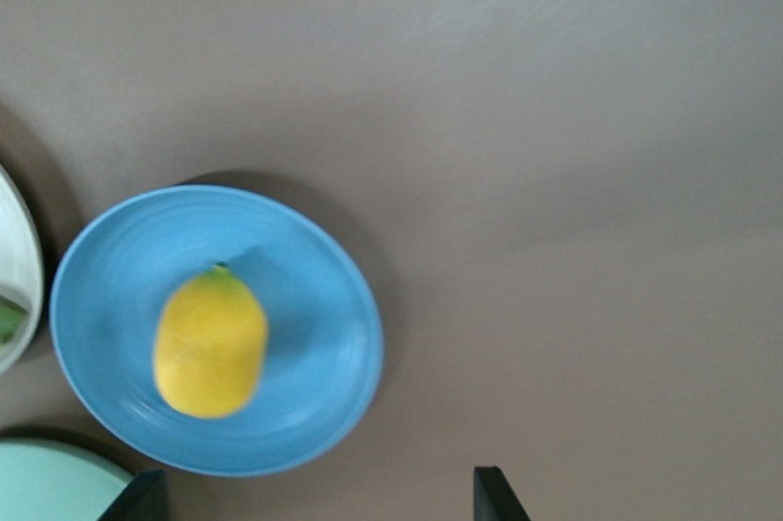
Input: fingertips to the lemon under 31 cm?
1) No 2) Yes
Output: 2
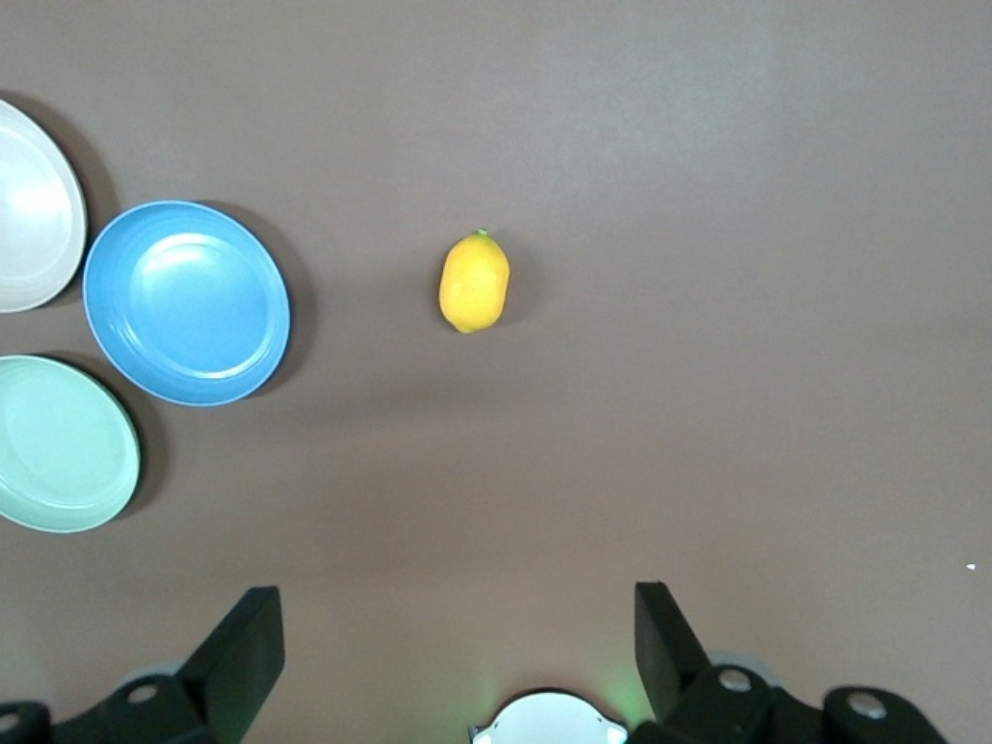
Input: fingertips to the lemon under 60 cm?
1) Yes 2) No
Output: 1
